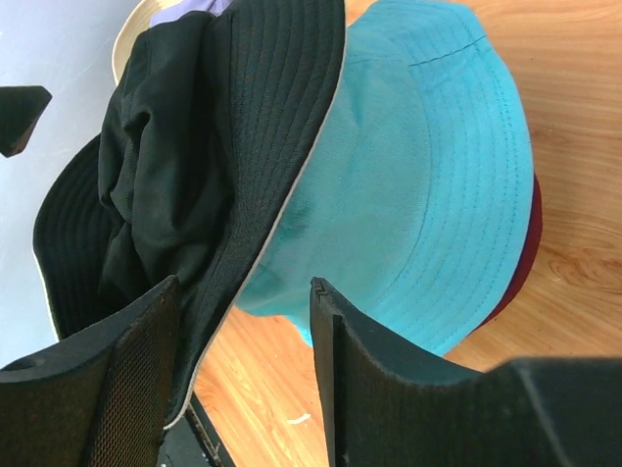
To shrink the gap between the black hat at (167, 196) and the brim at (283, 33), which way in the picture should the black hat at (167, 196) be slid, left or right?
A. right B. left
A

If the photo is trimmed a little at a time from the top, which of the brim at (283, 33) or the black hat at (167, 196) gets cut off first?
A. the brim B. the black hat
A

When passing the brim at (283, 33) over to the black hat at (167, 196), does the object travel leftward in the photo?
A. no B. yes
B

If you pan a magnifier downward starting at the photo's top edge, which of the black hat at (167, 196) or the brim at (283, 33) does it pass over first?
A. the black hat B. the brim
B

